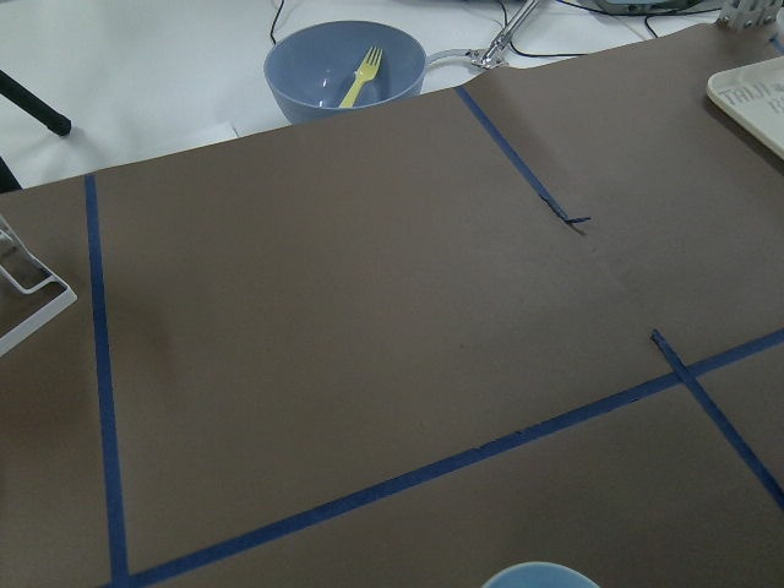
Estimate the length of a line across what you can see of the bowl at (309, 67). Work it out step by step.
Actual size: about 19.3 cm
Opposite edges: (269, 83), (422, 47)
Size in pixels = sqrt((422 - 269)^2 + (83 - 47)^2) = 157 px
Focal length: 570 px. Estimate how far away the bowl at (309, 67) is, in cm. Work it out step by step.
Depth = focal length * actual size / size in pixels = 570 * 19.3 / 157 = 70.1 cm
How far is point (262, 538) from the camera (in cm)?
35.4
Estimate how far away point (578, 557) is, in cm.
34.5
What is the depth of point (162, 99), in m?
0.804
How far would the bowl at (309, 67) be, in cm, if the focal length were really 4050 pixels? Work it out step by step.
Depth = focal length * actual size / size in pixels = 4050 * 19.3 / 157 = 497.9 cm
